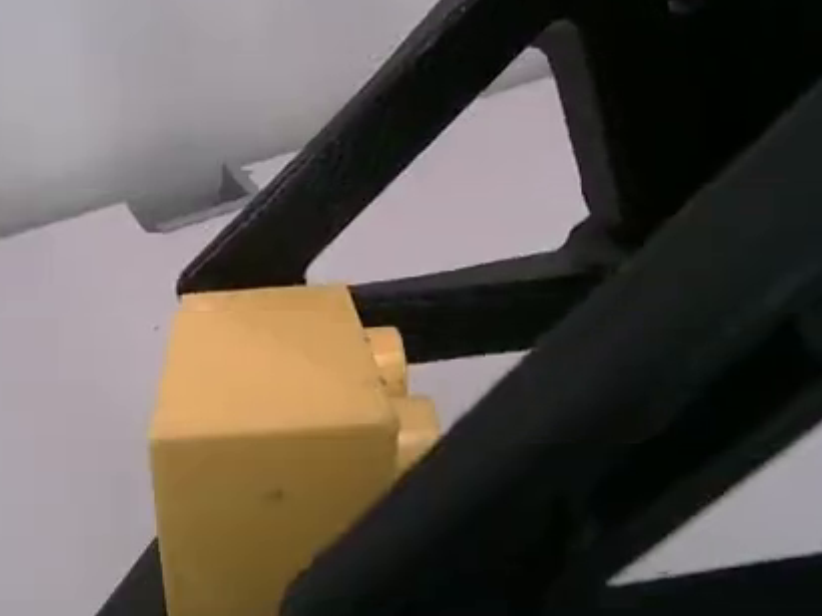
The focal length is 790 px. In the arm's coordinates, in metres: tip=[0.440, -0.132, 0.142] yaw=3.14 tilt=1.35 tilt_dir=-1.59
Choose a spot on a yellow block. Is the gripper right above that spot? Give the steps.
Yellow block: at (273, 510)
Going straight down, the gripper lands at: (311, 538)
Gap right in the picture ≈ -0.005 m
Gap up in the picture ≈ -0.014 m (as if seen from straight overhead; perspective puts the point's pixel above the landing spot)
Picture right, in the arm's axes = (cos(yaw), sin(yaw)) = (cos(3.14), sin(3.14)) = (-1.000, 0.002)
Picture up, in the arm's axes = (-sin(yaw), cos(yaw)) = (-0.002, -1.000)
Move = gap right × picture right + gap up × picture up = -0.005 × (-1.000, 0.002) + (-0.014) × (-0.002, -1.000) = (0.005, 0.014) m
Goal = tip + move = (0.440, -0.132) + (0.005, 0.014) = (0.445, -0.118) m
Length of the move = √(0.005² + 0.014²) = 0.015 m
Lined up (within 0.02 m)? 0.015 < 0.02, so yes
